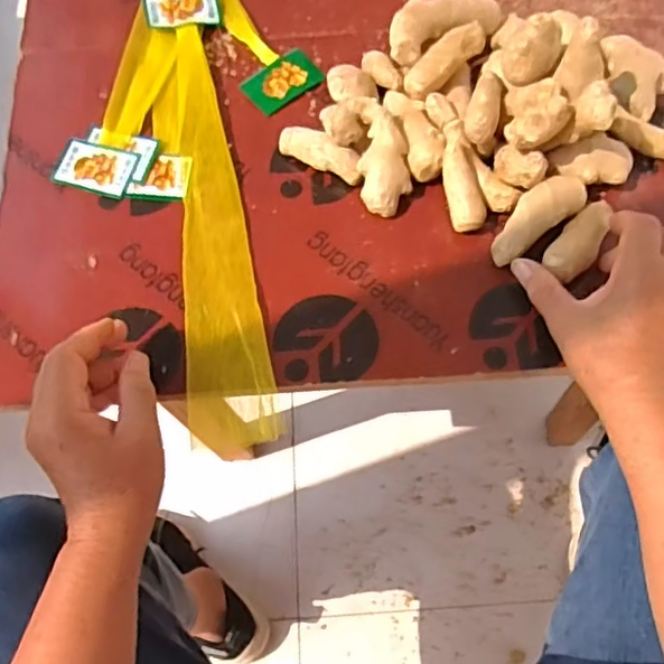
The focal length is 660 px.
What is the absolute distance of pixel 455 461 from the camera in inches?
35.02

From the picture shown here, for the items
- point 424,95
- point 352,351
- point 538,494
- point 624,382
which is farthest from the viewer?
point 538,494

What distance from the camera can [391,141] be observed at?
490 millimetres

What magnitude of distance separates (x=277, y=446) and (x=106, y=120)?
498 millimetres

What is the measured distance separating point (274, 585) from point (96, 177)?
1.797 feet

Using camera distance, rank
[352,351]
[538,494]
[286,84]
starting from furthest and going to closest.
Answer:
1. [538,494]
2. [286,84]
3. [352,351]

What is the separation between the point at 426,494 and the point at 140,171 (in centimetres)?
55.5

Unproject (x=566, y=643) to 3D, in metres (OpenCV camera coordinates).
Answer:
(0.164, 0.217, 0.425)

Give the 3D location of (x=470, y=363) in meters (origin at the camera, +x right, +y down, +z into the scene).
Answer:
(0.095, 0.022, 0.443)

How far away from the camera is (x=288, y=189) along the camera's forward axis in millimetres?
516

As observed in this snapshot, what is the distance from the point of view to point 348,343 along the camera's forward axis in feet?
1.493

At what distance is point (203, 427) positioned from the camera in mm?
896

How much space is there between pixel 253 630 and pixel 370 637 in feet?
0.491

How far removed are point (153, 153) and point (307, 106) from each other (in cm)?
12.6

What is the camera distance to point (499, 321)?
0.456 metres

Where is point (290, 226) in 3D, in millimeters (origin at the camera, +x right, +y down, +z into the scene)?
(-29, -76, 500)

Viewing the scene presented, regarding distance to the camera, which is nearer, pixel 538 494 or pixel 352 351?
pixel 352 351

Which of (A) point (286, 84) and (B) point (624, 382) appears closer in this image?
(B) point (624, 382)

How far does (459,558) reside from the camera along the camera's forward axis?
83.3cm

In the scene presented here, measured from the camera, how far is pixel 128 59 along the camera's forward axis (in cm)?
57.9

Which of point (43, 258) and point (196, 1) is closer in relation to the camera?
point (43, 258)

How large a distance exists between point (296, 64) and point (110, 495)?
0.380 metres

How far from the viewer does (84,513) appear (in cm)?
37.0
